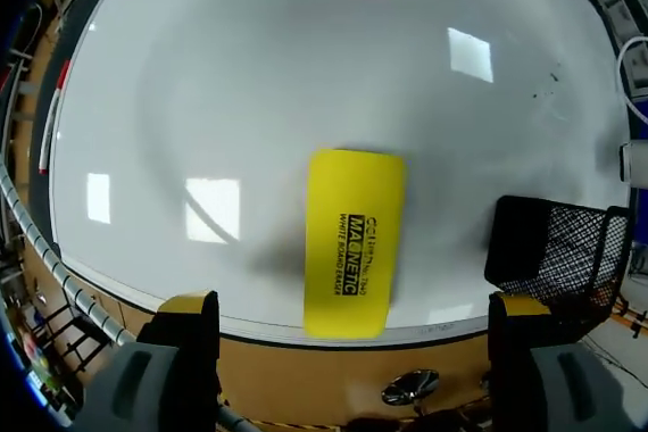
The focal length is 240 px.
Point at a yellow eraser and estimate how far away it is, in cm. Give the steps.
Position in the image: (354, 187)
Edge pixels: (306, 242), (396, 247)
Apparent size = √((396 − 306)² + (247 − 242)²) = 90 px
Actual size ≈ 4.8 cm
Distance = focal length × actual size / apparent size = 240 × 4.8 / 90 = 12.8 cm
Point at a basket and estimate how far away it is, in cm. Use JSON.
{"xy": [556, 252], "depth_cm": 14.1}
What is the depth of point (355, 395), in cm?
17.2
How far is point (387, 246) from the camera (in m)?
0.125
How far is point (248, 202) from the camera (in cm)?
13.8
